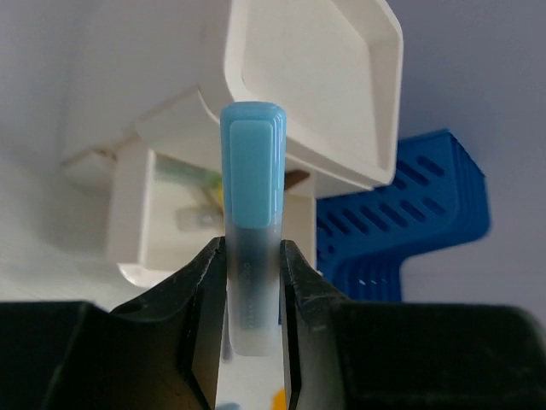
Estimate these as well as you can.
Width across the light blue highlighter seen at x=252, y=127, please. Answer in a sentence.
Answer:
The physical width of the light blue highlighter seen at x=252, y=127 comes out to 0.021 meters.
How far is the light blue highlighter seen at x=252, y=127 from where the picture was taken? Answer in a sentence.
Answer:
The range from the camera to the light blue highlighter seen at x=252, y=127 is 0.110 meters.
